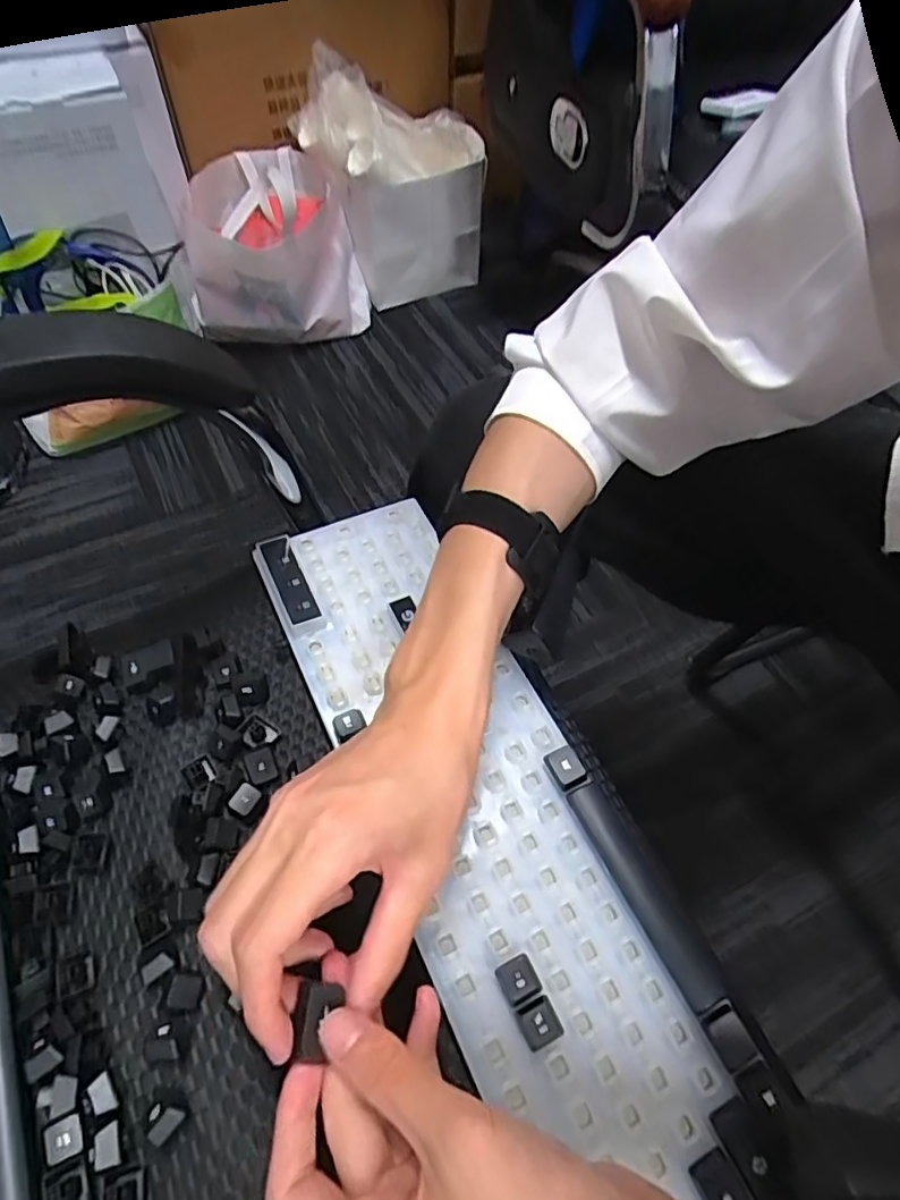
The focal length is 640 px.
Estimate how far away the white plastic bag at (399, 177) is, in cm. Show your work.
Opposite edges: (319, 41), (437, 295)
Actual size: about 55.0 cm
Apparent size = sqrt((437 - 319)^2 + (295 - 41)^2) = 280 px
Depth = focal length * actual size / apparent size = 640 * 55.0 / 280 = 125.7 cm
